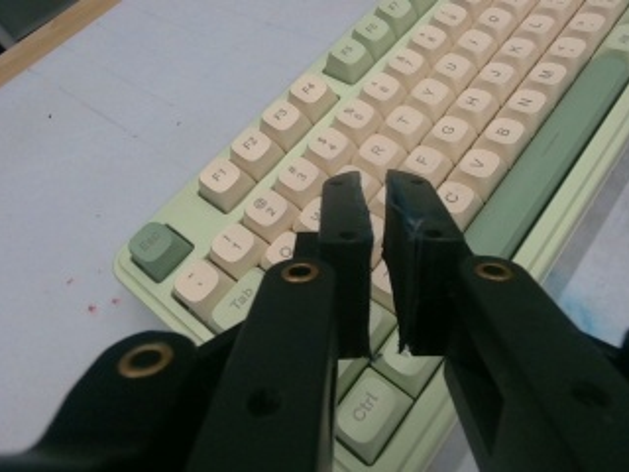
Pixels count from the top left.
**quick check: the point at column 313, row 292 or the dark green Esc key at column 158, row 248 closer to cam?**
the point at column 313, row 292

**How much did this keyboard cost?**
I can't tell the keyboard's price from the photo.

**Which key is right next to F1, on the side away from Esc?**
The F2 key.

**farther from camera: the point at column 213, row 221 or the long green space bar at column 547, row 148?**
the point at column 213, row 221

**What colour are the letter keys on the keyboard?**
The letter keys are a pale cream or beige colour.

